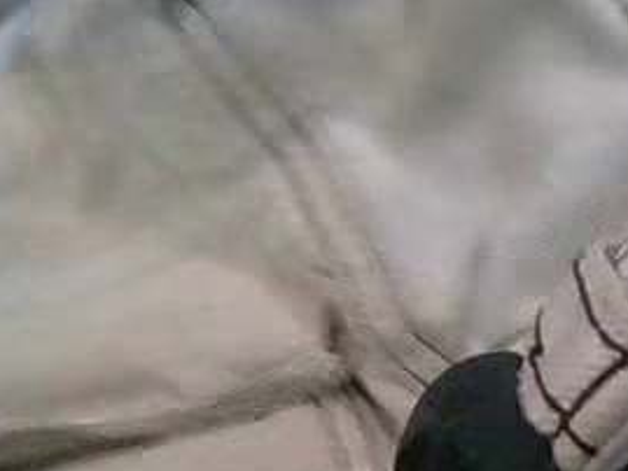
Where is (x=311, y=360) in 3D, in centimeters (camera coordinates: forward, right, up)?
(13.1, 0.0, -1.7)

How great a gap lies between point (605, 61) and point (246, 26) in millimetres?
65

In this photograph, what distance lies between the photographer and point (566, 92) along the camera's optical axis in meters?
0.12

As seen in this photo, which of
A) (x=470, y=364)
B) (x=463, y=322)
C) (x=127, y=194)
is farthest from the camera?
(x=127, y=194)

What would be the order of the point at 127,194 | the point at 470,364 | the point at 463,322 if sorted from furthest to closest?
the point at 127,194 → the point at 463,322 → the point at 470,364

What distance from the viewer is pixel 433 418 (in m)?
0.07

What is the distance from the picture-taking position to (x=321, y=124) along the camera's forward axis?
149 mm

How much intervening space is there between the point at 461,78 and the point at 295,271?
3.7 cm

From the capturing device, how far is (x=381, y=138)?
0.14 m

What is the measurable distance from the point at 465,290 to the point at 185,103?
2.85 inches

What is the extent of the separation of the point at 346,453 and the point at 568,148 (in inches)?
1.89

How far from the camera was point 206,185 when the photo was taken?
16.5 cm

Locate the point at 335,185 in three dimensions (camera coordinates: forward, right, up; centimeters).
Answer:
(14.3, 0.3, 0.7)

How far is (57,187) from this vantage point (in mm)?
200

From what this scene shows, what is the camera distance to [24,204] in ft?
0.67

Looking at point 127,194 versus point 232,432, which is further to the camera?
point 127,194

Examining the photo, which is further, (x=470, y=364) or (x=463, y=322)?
(x=463, y=322)

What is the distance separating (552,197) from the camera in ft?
0.38

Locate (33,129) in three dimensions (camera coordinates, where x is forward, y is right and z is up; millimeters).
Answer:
(213, -56, 21)

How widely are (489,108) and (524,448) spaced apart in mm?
71

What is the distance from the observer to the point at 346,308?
13.0cm

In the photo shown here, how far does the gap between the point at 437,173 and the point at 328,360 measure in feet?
0.10
